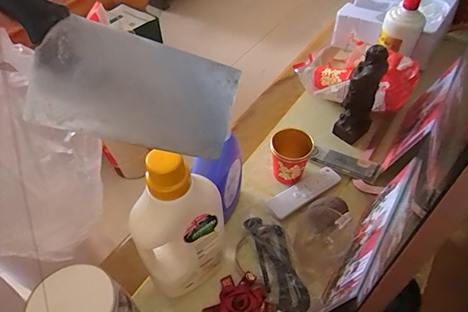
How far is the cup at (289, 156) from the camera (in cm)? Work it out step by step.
Opposite edges: (291, 127), (291, 185)
Real span ≈ 9.6 cm
Span in pixels = 185 - 127 = 58 px
Focal length ≈ 360 px
Distance = focal length * real span / span in pixels = 360 * 9.6 / 58 = 59.6 cm
